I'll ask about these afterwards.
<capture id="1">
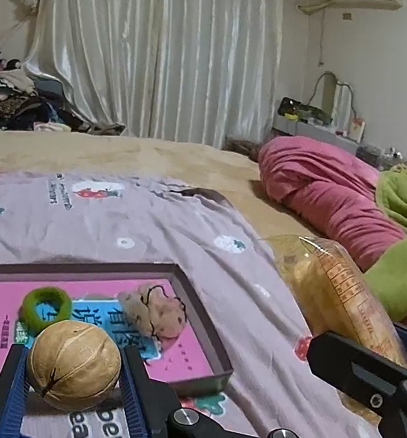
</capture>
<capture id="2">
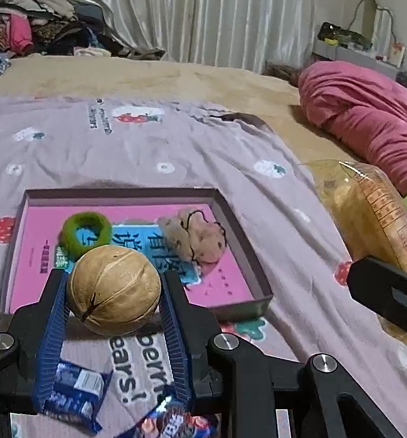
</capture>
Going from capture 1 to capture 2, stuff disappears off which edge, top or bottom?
Top
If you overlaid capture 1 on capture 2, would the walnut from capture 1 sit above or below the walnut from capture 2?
Below
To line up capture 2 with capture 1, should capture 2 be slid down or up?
Down
